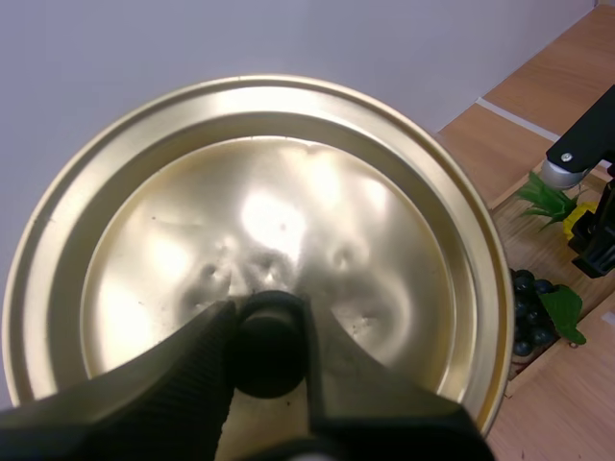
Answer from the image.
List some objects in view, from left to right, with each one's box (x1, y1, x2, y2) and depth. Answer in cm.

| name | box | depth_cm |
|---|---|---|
| wooden tray | [488, 294, 615, 461] | 34.9 |
| wooden tray | [489, 168, 615, 379] | 41.7 |
| yellow fruit | [563, 202, 598, 240] | 36.9 |

